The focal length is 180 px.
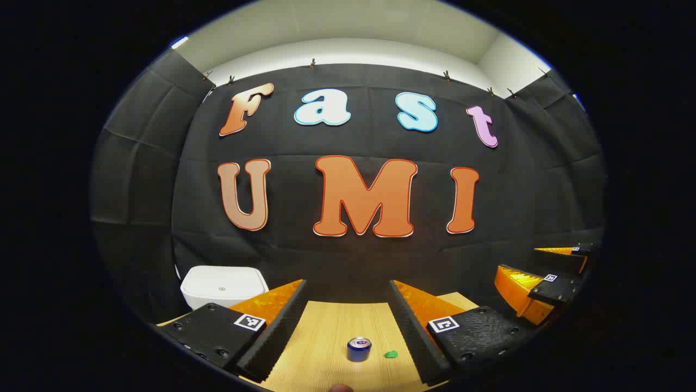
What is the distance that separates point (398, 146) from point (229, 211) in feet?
2.561

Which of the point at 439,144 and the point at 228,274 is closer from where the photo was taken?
the point at 228,274

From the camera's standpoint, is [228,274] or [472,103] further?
[472,103]

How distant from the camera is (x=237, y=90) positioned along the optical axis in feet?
2.254

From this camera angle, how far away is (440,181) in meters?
0.588

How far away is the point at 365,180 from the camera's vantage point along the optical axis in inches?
25.16

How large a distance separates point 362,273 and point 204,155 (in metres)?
0.998

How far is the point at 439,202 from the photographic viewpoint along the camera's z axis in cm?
59.0

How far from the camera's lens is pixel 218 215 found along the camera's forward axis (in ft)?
2.146

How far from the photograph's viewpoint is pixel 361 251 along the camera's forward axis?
0.645 metres

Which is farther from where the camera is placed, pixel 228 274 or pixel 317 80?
pixel 317 80

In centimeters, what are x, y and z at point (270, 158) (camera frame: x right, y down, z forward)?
(-31.3, -19.0, 65.3)

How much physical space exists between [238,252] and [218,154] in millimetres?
541

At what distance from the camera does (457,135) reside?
1.926 feet

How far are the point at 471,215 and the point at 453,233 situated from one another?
111 mm

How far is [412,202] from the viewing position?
1.988 feet

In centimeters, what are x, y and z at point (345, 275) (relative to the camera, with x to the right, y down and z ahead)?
(-0.5, 35.4, 64.7)

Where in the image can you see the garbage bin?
[222, 286]
